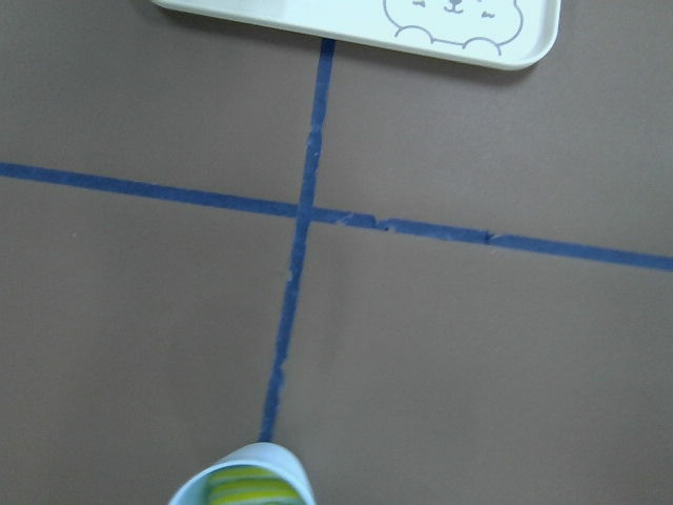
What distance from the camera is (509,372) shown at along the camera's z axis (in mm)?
322

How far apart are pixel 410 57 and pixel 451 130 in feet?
0.21

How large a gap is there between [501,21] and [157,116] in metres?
0.26

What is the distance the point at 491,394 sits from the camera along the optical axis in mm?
320

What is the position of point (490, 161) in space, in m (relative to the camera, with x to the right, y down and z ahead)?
(0.108, -0.063, 0.343)

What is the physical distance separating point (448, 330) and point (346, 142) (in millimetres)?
148

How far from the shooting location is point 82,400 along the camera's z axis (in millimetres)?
313

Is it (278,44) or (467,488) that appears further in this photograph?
(278,44)

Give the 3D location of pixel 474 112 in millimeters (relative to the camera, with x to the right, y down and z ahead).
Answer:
(98, -100, 349)

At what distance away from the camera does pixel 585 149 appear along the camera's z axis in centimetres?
34.7

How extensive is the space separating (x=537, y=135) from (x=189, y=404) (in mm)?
302

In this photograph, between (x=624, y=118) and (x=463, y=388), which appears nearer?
(x=463, y=388)

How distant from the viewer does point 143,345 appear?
31.9 centimetres

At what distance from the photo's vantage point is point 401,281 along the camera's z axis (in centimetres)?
32.9

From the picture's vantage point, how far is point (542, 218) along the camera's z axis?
33.8 centimetres

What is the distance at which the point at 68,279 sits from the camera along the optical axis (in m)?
0.32

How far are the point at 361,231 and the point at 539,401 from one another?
16.3 cm

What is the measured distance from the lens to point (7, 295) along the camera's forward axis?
1.053ft

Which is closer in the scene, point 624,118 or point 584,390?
point 584,390

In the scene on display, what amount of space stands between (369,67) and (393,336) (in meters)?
0.19

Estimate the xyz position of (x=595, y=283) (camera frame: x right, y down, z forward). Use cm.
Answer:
(17.7, 2.2, 33.3)
